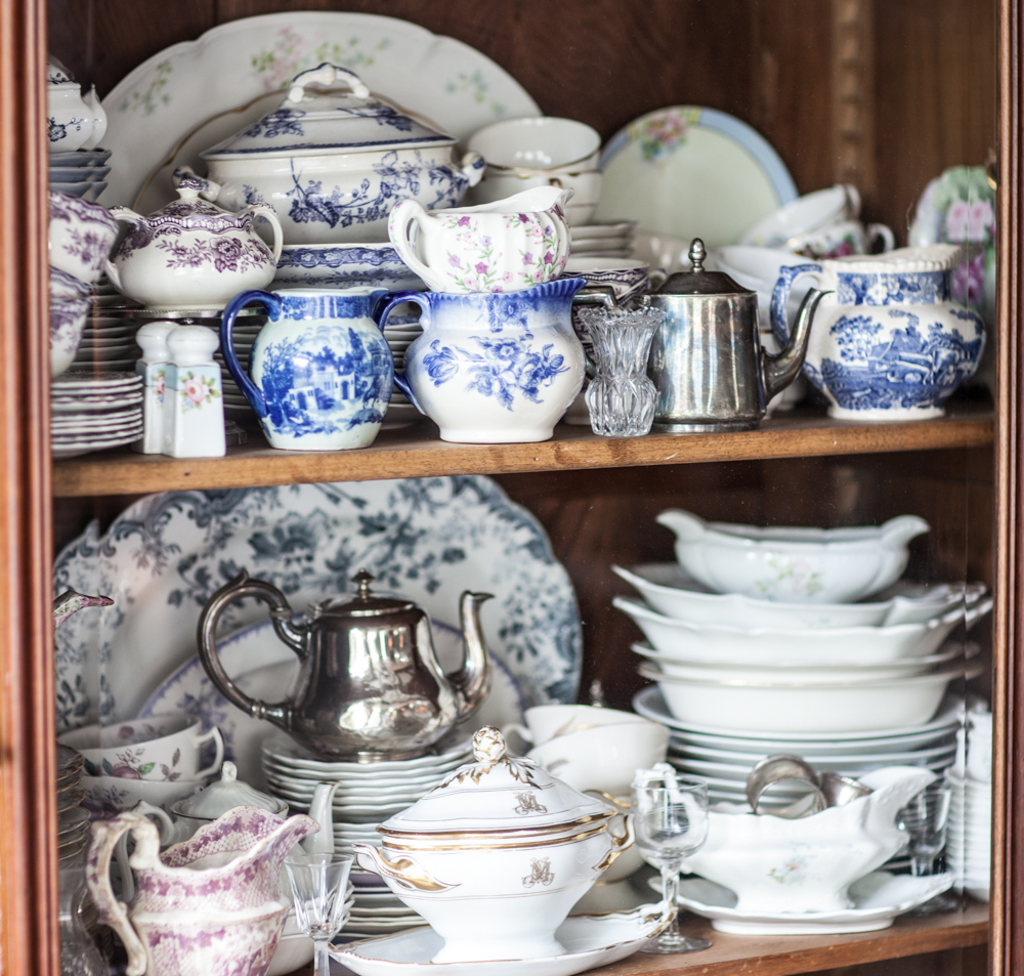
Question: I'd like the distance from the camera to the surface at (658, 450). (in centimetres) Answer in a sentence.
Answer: The depth of the surface at (658, 450) is 154.3 cm.

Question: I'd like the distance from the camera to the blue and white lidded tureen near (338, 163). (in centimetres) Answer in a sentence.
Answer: The depth of the blue and white lidded tureen near (338, 163) is 158.2 cm.

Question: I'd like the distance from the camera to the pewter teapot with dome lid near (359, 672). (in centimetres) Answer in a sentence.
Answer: The depth of the pewter teapot with dome lid near (359, 672) is 162.9 cm.

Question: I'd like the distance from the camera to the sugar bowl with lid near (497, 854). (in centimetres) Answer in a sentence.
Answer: The depth of the sugar bowl with lid near (497, 854) is 150.2 cm.

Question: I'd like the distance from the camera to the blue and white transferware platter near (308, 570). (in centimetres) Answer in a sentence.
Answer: The depth of the blue and white transferware platter near (308, 570) is 174.2 cm.

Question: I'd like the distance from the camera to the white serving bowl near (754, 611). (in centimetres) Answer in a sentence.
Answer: The depth of the white serving bowl near (754, 611) is 172.7 cm.

